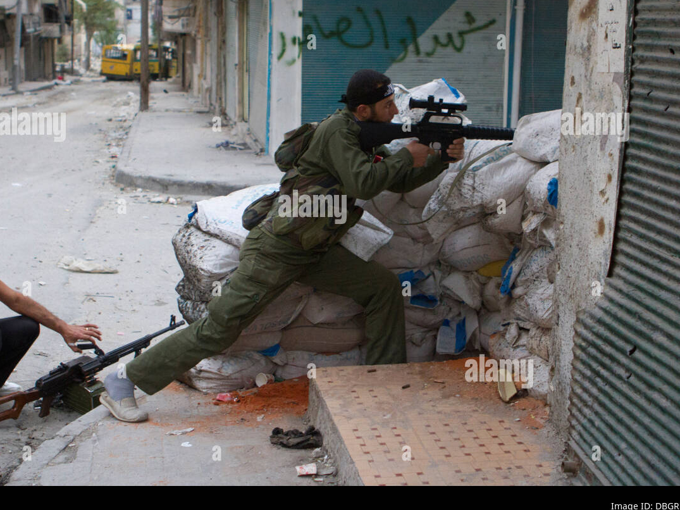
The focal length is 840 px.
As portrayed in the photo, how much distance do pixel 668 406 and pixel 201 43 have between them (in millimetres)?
26419

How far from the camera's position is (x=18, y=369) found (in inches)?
179

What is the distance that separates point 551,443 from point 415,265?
128 cm

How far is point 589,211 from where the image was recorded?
286 cm

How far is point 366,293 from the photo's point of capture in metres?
3.78

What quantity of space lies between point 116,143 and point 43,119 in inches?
265

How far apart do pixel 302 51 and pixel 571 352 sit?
26.6 ft

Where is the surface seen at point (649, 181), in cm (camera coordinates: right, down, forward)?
(91, -22, 250)

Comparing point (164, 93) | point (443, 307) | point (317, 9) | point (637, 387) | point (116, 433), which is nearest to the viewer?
point (637, 387)

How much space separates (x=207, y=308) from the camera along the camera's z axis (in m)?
3.68

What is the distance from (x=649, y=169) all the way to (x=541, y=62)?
9.12 metres

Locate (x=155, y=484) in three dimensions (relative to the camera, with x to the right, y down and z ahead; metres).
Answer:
(-0.68, 0.85, 3.09)

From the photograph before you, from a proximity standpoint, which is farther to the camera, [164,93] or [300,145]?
[164,93]

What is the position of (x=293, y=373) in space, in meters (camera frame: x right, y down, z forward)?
(-0.23, 0.59, 4.15)

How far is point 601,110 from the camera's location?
278cm

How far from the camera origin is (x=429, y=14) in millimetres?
10682

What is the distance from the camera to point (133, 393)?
144 inches

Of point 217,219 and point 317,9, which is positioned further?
point 317,9

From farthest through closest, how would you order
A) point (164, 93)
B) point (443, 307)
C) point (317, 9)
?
point (164, 93)
point (317, 9)
point (443, 307)

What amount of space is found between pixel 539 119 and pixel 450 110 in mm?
408

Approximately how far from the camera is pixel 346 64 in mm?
10645

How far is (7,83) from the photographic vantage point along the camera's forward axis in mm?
42154

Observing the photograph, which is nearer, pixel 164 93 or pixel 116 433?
pixel 116 433
